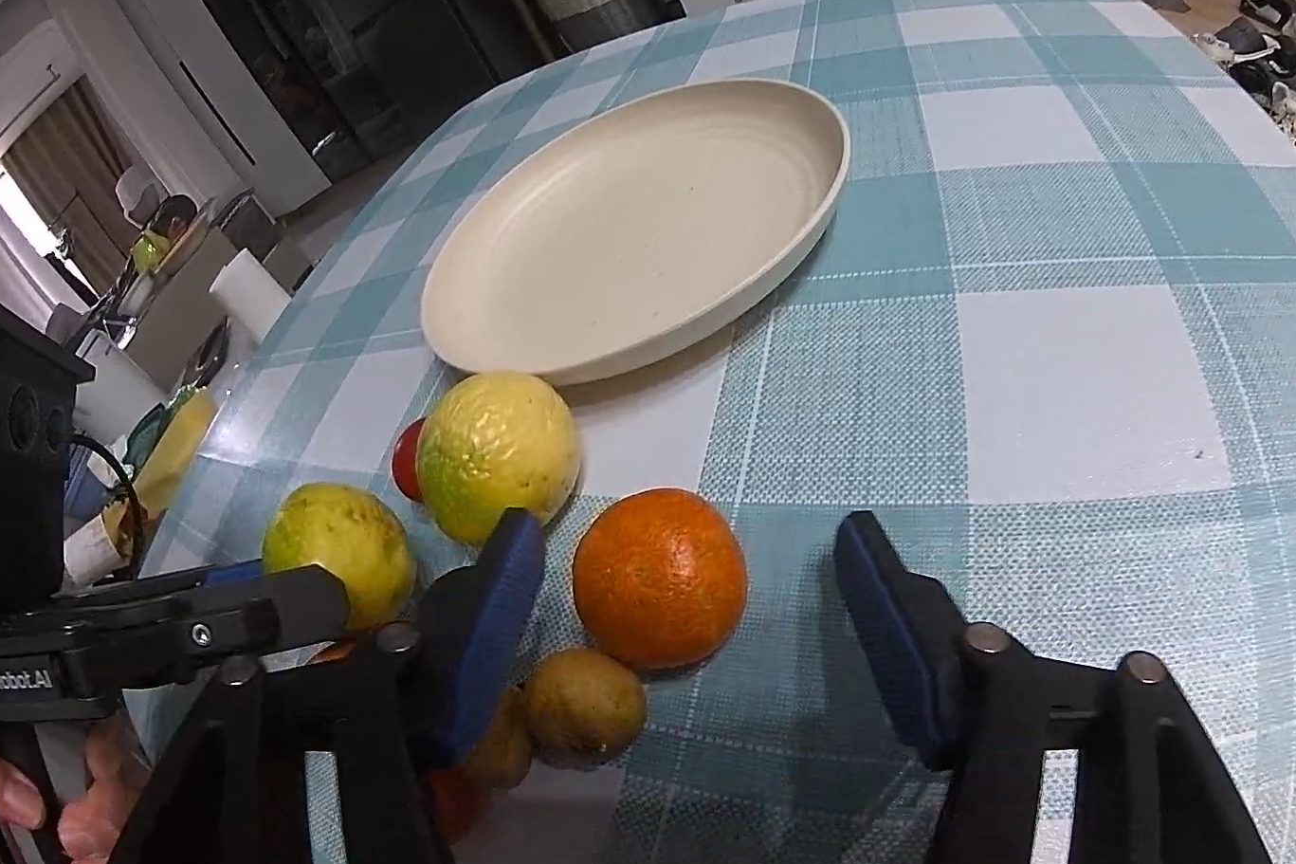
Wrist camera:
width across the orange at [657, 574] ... 40 millimetres.
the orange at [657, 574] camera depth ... 121 millimetres.
